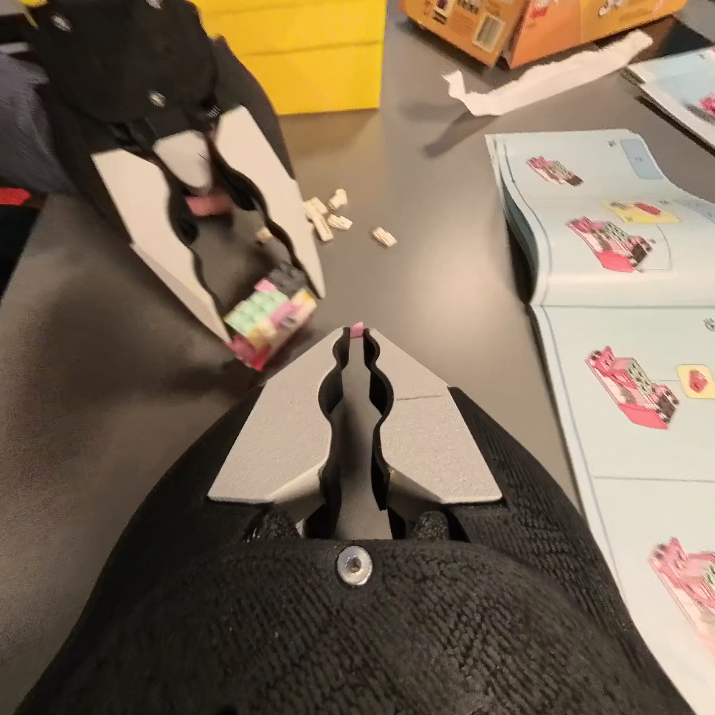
Which is closer: the point at (356, 107), the point at (189, 702)? Tell me briefly.
=> The point at (189, 702).
What's the distance from my viewpoint to the point at (626, 120) (inches)? Tell me briefly.
=> Roughly 10.8 inches from the viewpoint.
What's the depth to the point at (168, 279) (inches)? Tell me briefly.
=> It's roughly 6.0 inches from the lens.
Which object lies further away from the lens, the point at (66, 241) or the point at (355, 388)? Tell me briefly.
=> The point at (66, 241) is more distant.
So how far away from us is the point at (415, 119) in this picture (inches)? Tell me briefly.
=> About 11.5 inches from the camera.
how far away is the point at (356, 107) from the point at (415, 119)
(in inches) Tell me briefly.
=> Best guess: 2.4 inches.
